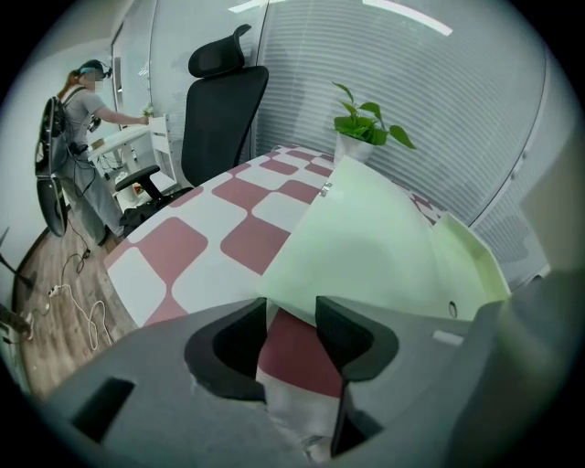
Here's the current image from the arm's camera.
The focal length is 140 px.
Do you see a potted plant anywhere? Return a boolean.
True
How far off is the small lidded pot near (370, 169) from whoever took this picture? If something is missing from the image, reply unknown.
unknown
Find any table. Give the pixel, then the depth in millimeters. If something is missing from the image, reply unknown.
(184, 248), 130 millimetres
